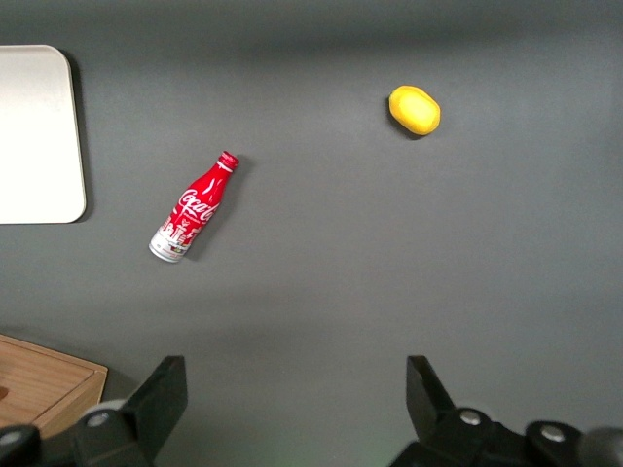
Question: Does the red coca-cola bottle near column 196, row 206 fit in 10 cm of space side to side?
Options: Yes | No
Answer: Yes

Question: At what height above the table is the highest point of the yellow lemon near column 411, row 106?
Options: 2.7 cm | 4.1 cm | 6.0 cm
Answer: 4.1 cm

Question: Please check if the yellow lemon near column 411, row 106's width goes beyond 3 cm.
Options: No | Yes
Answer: Yes

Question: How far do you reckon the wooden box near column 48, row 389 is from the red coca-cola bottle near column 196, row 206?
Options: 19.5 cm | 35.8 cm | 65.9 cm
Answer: 35.8 cm

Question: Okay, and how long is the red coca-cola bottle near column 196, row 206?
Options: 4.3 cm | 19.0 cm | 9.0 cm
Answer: 19.0 cm

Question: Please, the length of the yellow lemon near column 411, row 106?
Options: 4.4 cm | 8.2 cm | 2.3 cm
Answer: 8.2 cm

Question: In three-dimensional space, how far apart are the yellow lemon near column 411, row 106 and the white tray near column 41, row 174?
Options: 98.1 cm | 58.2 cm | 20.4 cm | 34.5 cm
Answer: 58.2 cm

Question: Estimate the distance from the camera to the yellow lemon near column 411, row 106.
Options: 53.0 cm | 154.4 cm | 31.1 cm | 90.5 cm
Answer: 53.0 cm

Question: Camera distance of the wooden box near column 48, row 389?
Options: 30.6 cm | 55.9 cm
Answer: 55.9 cm

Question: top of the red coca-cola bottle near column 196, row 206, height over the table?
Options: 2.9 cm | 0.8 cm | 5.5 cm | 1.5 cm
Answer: 5.5 cm

